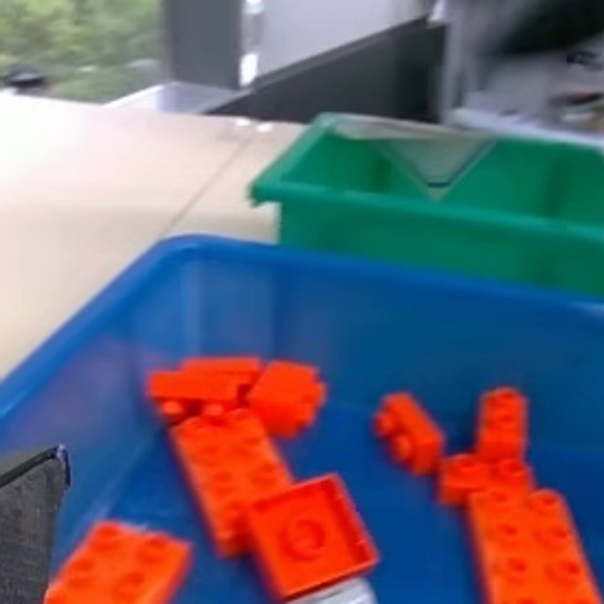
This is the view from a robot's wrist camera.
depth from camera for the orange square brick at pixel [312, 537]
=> Approx. 25.3 cm.
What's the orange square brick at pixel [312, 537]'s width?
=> Approx. 3.2 cm.
